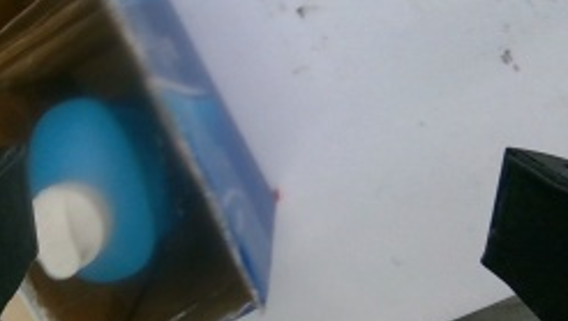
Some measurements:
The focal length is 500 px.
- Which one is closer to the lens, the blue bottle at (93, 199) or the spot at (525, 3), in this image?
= blue bottle at (93, 199)
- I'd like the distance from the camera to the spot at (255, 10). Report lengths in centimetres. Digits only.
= 35.4
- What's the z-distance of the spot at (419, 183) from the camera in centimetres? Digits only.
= 38.3
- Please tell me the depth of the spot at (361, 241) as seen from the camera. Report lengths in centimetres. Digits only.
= 39.1
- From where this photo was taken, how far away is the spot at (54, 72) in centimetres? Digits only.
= 30.8
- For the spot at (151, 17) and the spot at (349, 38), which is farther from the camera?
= spot at (349, 38)
